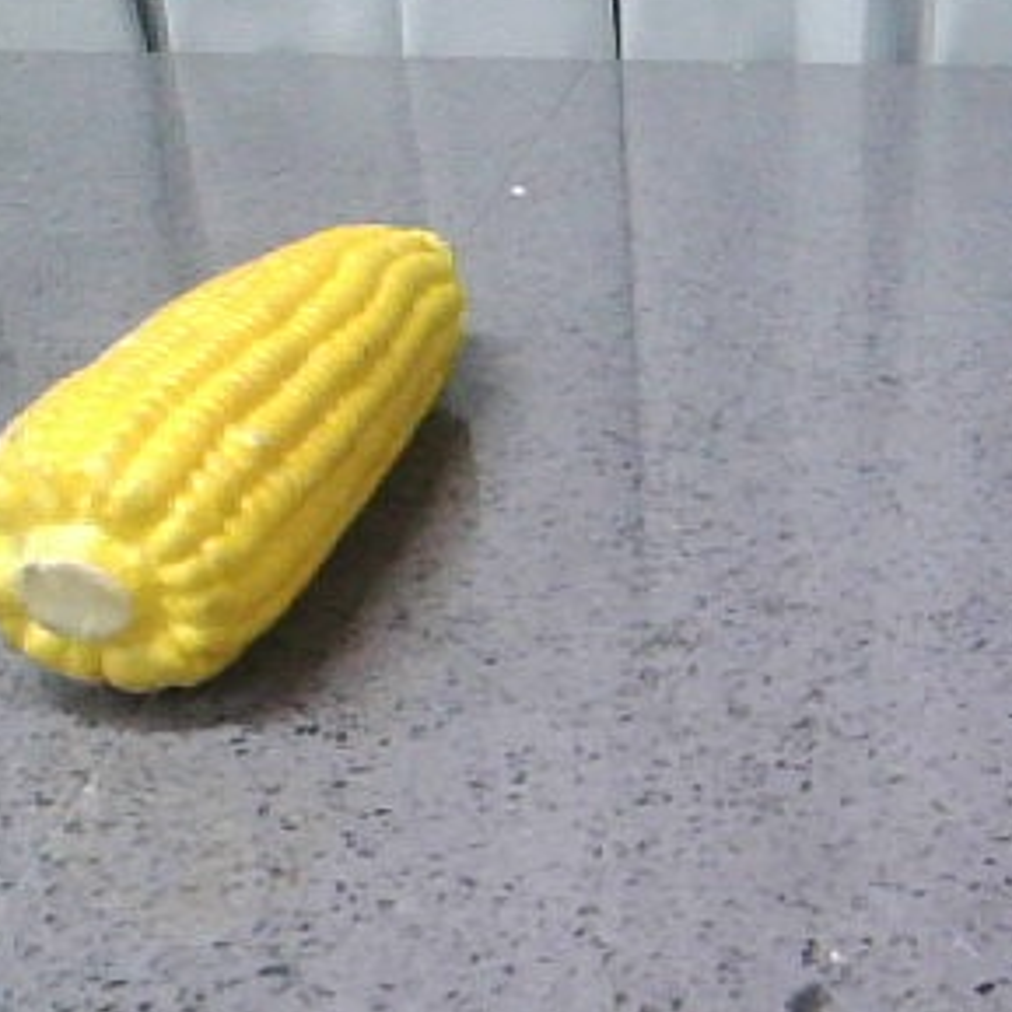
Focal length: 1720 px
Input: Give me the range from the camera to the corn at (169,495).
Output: Its depth is about 26.7 cm.
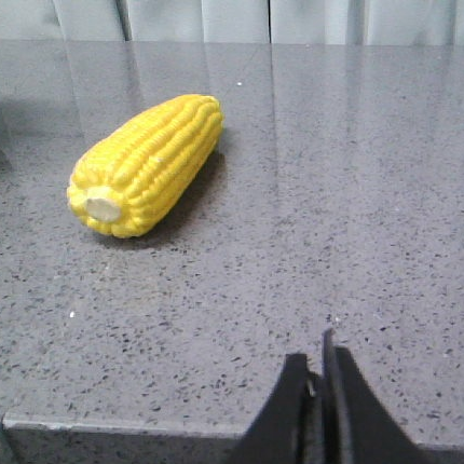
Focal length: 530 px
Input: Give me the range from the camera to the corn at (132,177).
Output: Its depth is about 26.7 cm.
